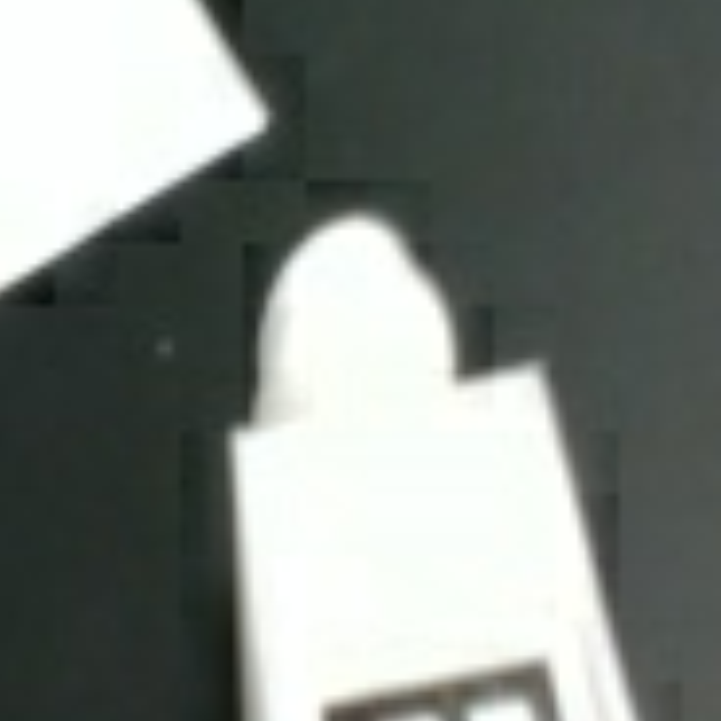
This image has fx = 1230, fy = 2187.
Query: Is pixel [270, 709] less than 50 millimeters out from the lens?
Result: no
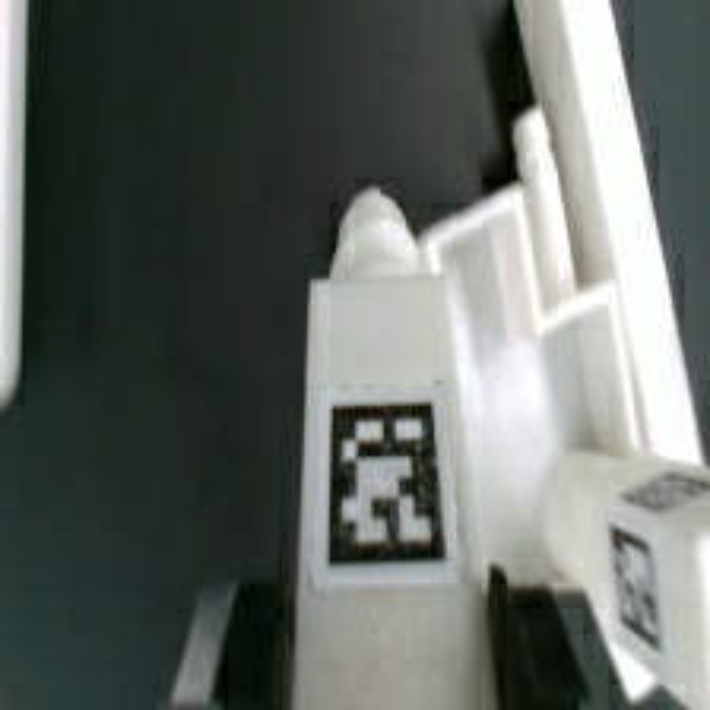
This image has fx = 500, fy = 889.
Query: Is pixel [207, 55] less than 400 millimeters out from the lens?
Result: yes
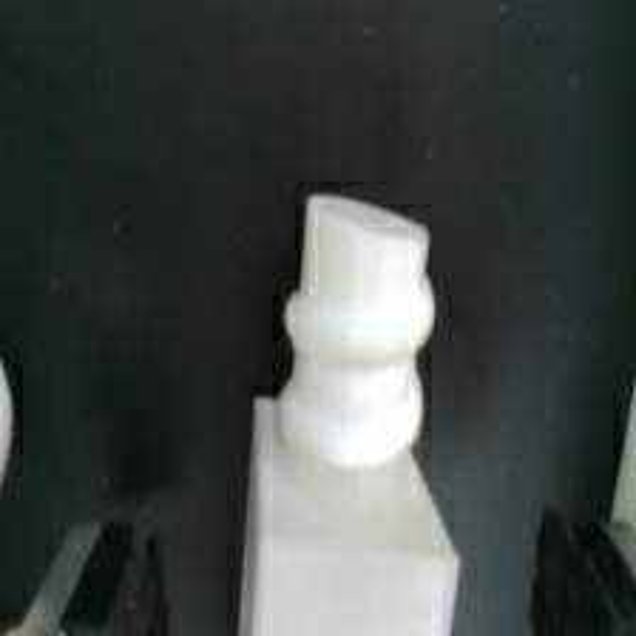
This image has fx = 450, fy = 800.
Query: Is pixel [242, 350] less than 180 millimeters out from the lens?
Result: yes
